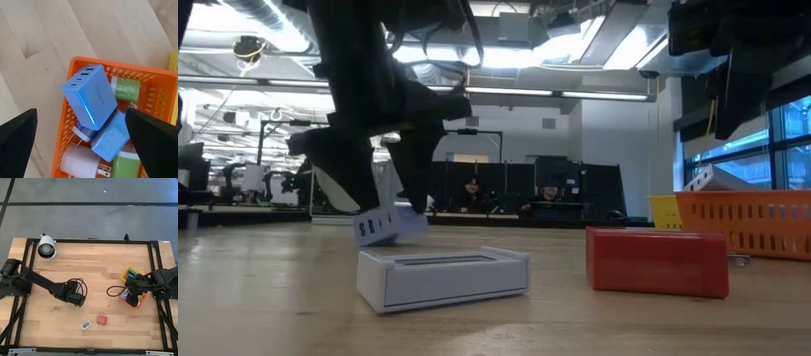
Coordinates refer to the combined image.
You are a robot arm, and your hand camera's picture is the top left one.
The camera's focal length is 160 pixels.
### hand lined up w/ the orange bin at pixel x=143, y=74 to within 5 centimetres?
No

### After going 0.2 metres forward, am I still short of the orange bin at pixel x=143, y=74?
No

